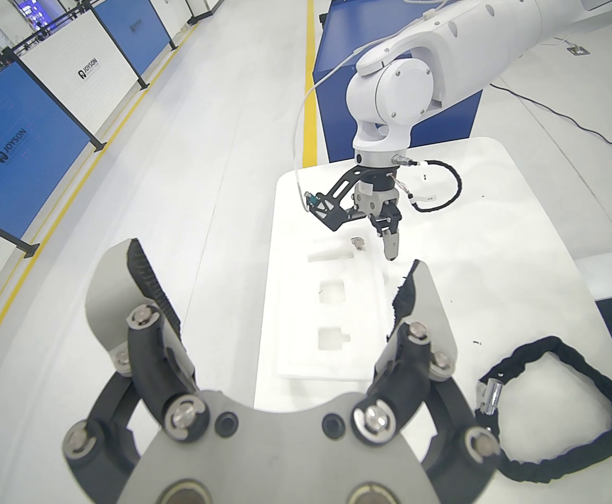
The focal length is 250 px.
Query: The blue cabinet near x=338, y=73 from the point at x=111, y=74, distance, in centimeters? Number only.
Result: 408.0
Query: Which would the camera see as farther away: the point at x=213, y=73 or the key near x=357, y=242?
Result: point at x=213, y=73
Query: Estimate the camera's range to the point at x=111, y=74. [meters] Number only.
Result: 2.969
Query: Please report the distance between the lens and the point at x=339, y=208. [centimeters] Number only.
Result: 36.3
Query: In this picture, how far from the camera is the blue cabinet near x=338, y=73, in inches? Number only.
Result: 24.5
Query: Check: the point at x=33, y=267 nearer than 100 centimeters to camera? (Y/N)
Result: N
